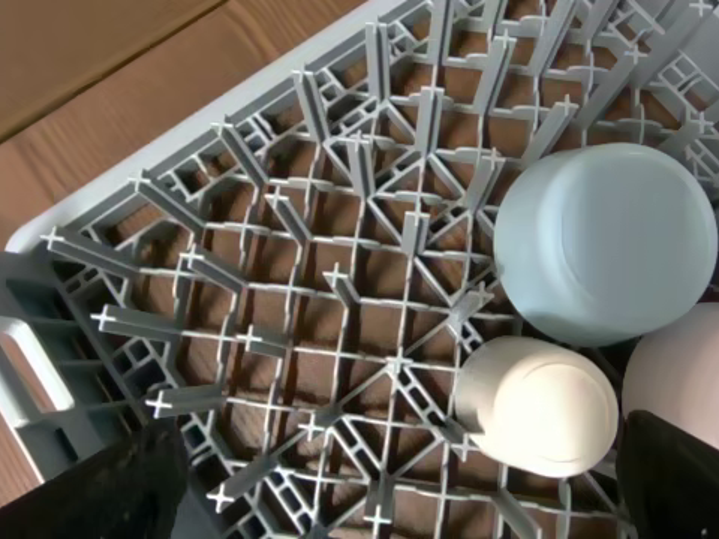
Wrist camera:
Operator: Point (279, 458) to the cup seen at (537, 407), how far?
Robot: 17.2cm
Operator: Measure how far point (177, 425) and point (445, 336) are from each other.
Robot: 18.3cm
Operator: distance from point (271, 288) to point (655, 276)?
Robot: 23.1cm
